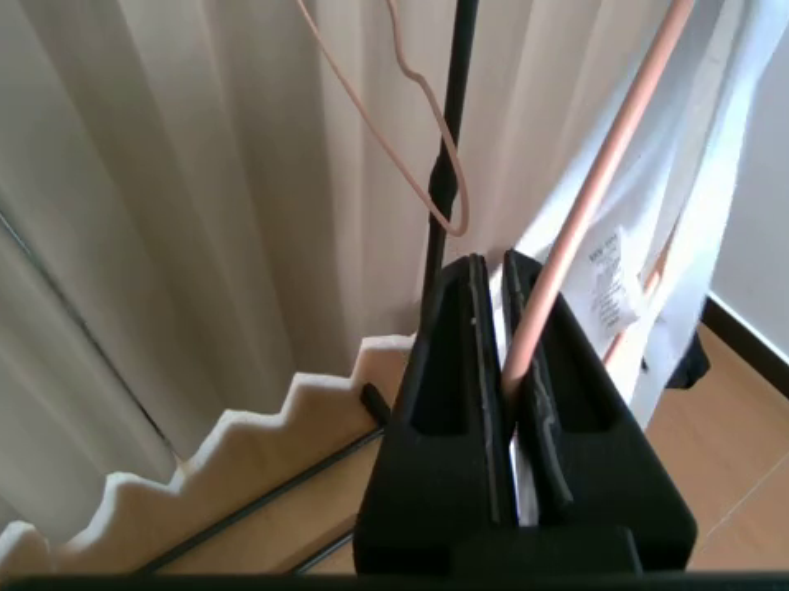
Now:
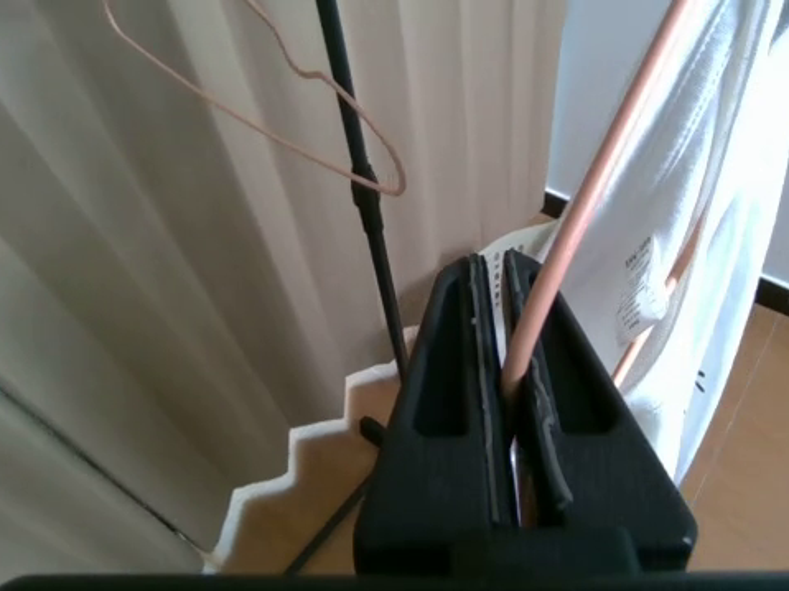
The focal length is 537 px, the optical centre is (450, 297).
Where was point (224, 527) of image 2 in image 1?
[205, 442]
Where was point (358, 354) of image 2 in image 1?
[382, 320]
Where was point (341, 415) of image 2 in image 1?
[348, 374]
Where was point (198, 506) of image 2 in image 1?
[188, 419]
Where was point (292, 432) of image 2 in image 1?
[297, 375]
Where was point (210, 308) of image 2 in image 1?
[255, 240]
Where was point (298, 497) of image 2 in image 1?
[285, 438]
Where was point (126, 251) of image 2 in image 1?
[192, 162]
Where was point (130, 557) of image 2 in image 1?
[112, 444]
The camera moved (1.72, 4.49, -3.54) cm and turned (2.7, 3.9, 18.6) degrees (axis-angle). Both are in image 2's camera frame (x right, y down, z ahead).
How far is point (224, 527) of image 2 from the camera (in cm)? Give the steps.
In image 1: (205, 442)
Lens distortion: small
With the camera's turn undone = (205, 442) rotated by (-2.7, -3.9, -18.6) degrees = (222, 555)
Parallax in y = 555 - 527 = 28 px
Pixels from centre = 555 - 297 = 258 px
Depth = (focal length · move down - pixels from centre · move ahead) / parallax = (537 · 4.49 - 258 · (-3.54)) / 28 = (2411.13 - (-913.32)) / 28 = 3324.45 / 28 = 118.7 cm
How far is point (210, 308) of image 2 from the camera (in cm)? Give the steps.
In image 1: (255, 240)
Lens distortion: small
With the camera's turn undone = (255, 240) rotated by (-2.7, -3.9, -18.6) degrees = (209, 337)
Parallax in y = 337 - 308 = 29 px
Pixels from centre = 337 - 297 = 40 px
Depth = (focal length · move down - pixels from centre · move ahead) / parallax = (537 · 4.49 - 40 · (-3.54)) / 29 = (2411.13 - (-141.6)) / 29 = 2552.73 / 29 = 88.0 cm
